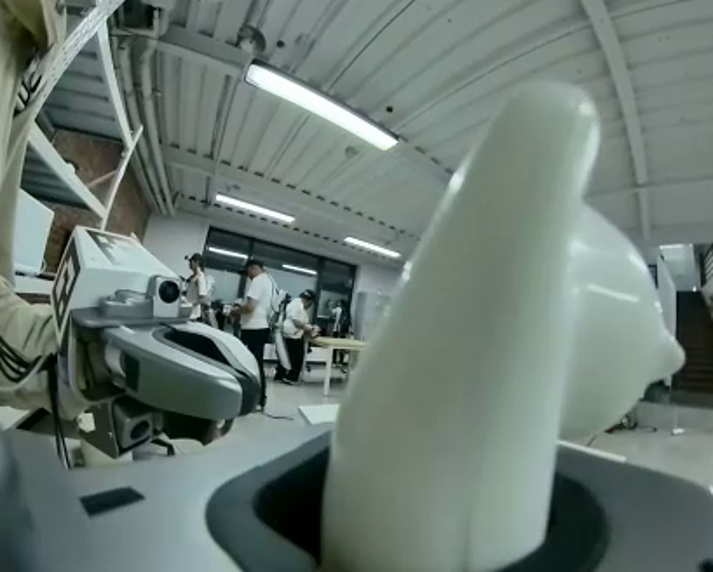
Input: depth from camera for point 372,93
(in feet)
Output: Approx. 6.2 feet
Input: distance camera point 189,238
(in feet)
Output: Approx. 13.7 feet
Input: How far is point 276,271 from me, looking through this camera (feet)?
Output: Approx. 14.0 feet
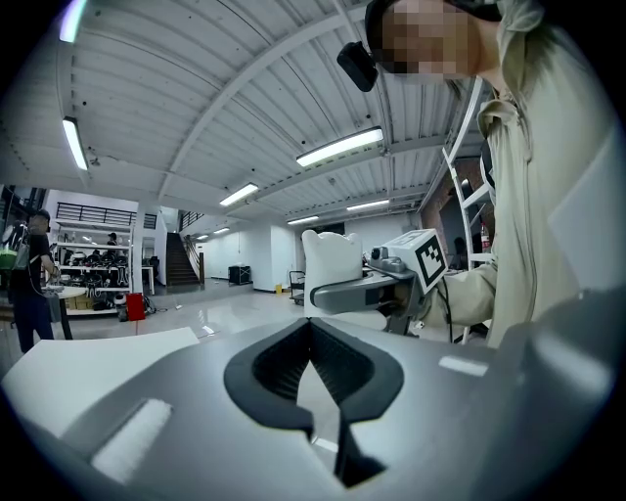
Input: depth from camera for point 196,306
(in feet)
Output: Approx. 9.5 feet
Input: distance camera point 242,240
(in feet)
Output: Approx. 16.0 feet
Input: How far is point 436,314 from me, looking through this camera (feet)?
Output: Approx. 0.5 feet
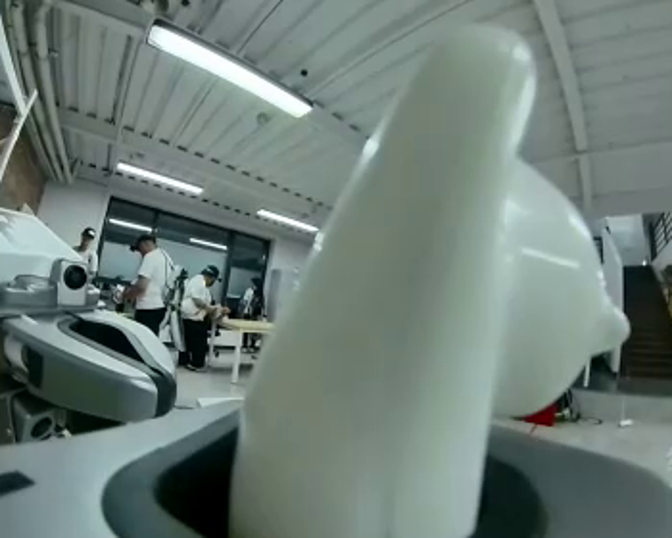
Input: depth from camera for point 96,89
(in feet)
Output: Approx. 6.7 feet
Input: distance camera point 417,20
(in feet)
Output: Approx. 4.7 feet
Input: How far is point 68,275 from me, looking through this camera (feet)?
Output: Approx. 0.5 feet
